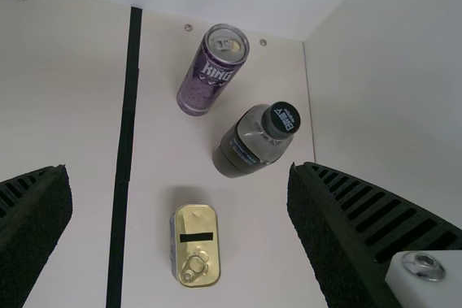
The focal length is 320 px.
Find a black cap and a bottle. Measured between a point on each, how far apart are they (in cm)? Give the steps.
Black cap: at (280, 119), depth ≈ 34.4 cm
Bottle: at (259, 140), depth ≈ 36.7 cm
Difference in the image plane ≈ 2.8 cm
Depth difference = 36.7 − 34.4 = 2.3 cm
Straight-line distance = √(difference in the image plane² + depth difference²) = √(2.8² + 2.3²) = 3.6 cm
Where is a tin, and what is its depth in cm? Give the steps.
Pixel: (193, 225)
Edge pixels: (191, 205), (196, 287)
Apparent span = √((196 − 191)² + (287 − 205)²) = 82 px
True span ≈ 9.8 cm
Distance from the camera = focal length × true span / apparent span = 320 × 9.8 / 82 = 38.2 cm
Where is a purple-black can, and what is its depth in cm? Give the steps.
Pixel: (222, 53)
Edge pixels: (193, 61), (230, 80)
Apparent span = √((230 − 193)² + (80 − 61)²) = 42 px
True span ≈ 5.2 cm
Distance from the camera = focal length × true span / apparent span = 320 × 5.2 / 42 = 39.6 cm
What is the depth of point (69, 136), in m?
0.437
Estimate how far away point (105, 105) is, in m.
0.464
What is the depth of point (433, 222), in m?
0.073
